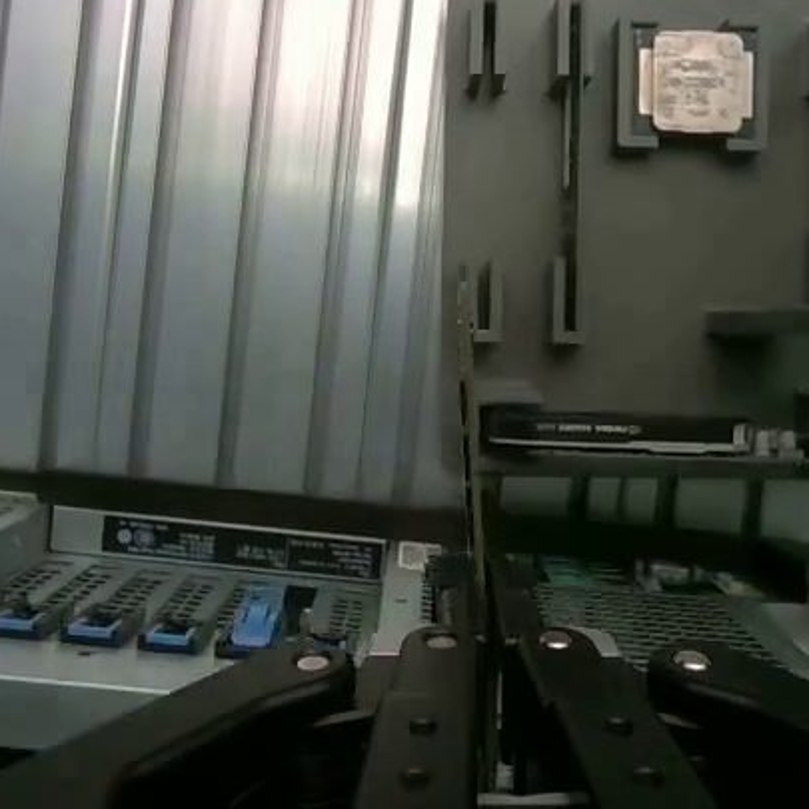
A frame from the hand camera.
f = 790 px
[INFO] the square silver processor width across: 4.7 cm.
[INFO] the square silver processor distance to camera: 33.0 cm.
